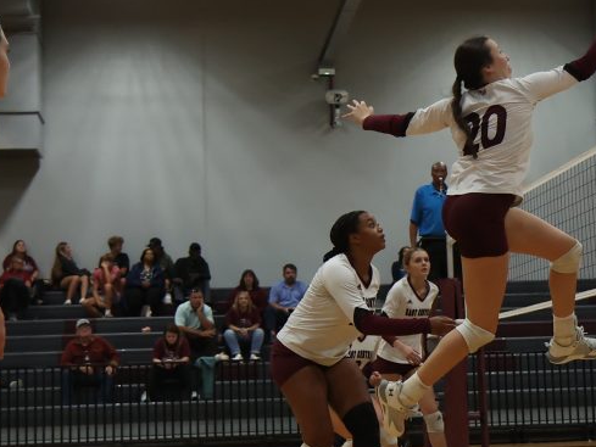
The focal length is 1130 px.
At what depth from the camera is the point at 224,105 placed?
67.8ft

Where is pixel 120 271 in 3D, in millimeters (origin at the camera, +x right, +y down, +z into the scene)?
(-2889, 775, 18832)

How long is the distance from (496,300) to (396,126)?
3.35 ft

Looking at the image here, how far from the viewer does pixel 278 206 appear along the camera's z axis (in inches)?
809

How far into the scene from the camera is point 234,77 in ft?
67.9

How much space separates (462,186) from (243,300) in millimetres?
11517

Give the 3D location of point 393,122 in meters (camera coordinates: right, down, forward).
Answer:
(0.49, -0.52, 5.77)

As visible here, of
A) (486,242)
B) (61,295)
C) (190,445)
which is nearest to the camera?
(486,242)

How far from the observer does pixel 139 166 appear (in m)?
20.5

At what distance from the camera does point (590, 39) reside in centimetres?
2070

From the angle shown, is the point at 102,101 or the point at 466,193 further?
the point at 102,101

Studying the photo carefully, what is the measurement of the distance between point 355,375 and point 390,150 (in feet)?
47.8

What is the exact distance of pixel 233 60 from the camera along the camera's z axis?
2073 cm

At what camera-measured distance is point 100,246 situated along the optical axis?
66.6 feet

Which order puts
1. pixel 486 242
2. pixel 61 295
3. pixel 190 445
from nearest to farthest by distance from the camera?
1. pixel 486 242
2. pixel 190 445
3. pixel 61 295

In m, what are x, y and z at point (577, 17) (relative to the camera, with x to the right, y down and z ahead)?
(5.20, -3.85, 20.80)

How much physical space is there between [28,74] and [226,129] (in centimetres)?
350

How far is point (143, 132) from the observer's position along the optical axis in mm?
20545

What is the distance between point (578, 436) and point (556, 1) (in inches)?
379

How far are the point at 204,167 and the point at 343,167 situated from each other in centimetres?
250

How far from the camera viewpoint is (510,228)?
5.55 meters

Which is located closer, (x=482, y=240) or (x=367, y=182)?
(x=482, y=240)
